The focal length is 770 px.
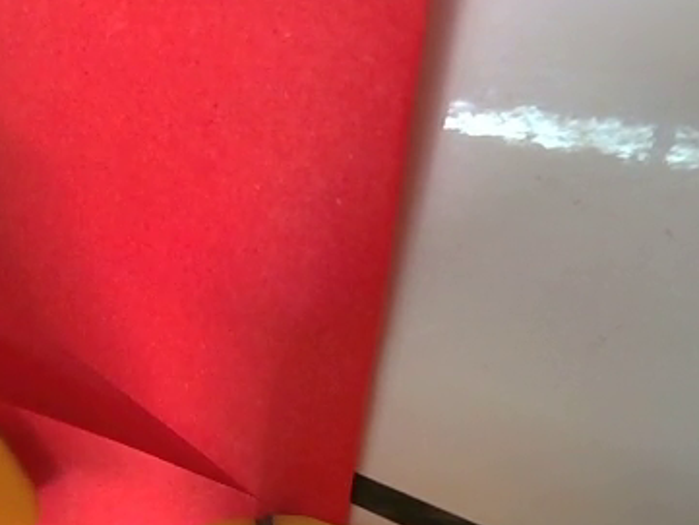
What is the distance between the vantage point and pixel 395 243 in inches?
3.07

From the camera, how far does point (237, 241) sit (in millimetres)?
85

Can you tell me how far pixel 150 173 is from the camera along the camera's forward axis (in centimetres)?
8.9

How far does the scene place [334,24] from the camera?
7.5 cm

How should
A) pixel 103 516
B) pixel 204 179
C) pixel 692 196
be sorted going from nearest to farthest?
pixel 692 196
pixel 204 179
pixel 103 516

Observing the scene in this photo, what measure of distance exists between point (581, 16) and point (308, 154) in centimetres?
2.8

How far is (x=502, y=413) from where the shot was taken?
3.00 inches

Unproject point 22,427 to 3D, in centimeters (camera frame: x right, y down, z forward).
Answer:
(-4.9, 2.5, 11.0)

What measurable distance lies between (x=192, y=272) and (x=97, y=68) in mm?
27

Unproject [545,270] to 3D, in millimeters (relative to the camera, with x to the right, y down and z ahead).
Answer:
(17, 1, 72)

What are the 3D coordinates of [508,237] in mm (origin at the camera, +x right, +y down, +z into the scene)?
(14, -2, 73)

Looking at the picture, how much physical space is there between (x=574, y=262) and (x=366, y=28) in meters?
0.029

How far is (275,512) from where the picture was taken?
0.092m

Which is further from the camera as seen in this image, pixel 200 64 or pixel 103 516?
pixel 103 516

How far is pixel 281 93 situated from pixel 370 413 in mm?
35

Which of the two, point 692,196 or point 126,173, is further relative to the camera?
point 126,173

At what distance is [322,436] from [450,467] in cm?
1.5

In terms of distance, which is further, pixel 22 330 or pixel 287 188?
pixel 22 330

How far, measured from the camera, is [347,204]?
7.8 centimetres

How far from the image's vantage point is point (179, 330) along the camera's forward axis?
3.62 inches

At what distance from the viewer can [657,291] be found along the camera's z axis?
6.8 cm

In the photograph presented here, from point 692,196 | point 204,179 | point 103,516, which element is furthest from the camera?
point 103,516

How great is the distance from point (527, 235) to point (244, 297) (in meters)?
0.032
